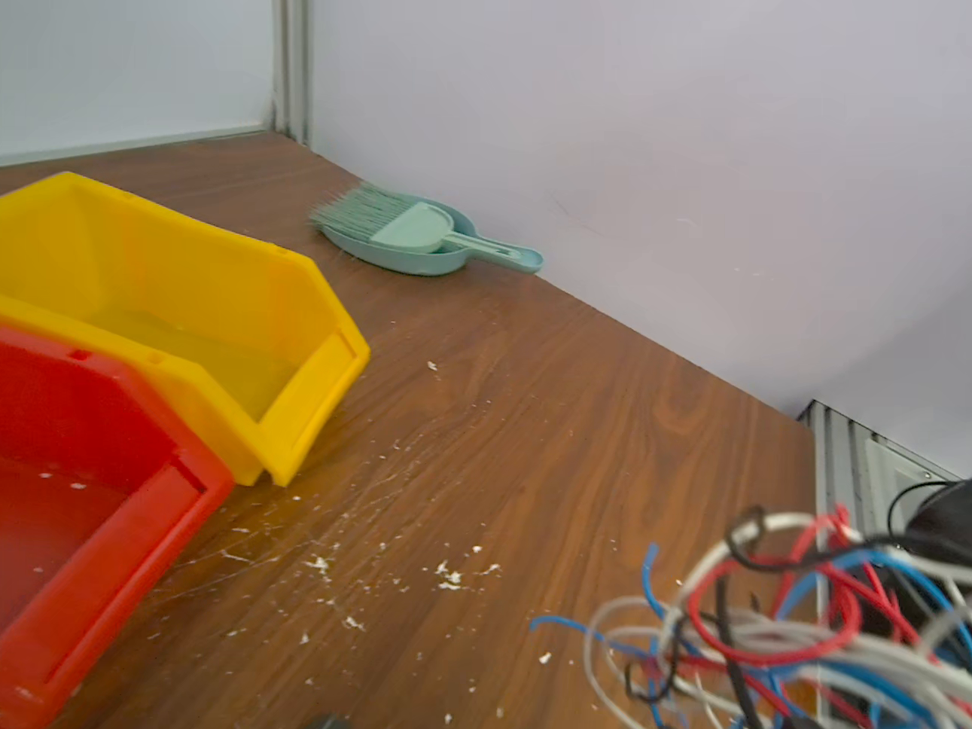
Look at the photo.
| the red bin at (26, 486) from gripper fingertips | 11.9 in |
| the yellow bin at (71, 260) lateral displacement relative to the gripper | left: 11.2 in |
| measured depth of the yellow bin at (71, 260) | 11.7 in |
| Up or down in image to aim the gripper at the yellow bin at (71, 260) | up |
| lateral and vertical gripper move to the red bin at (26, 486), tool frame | left: 10.2 in; down: 1.7 in |
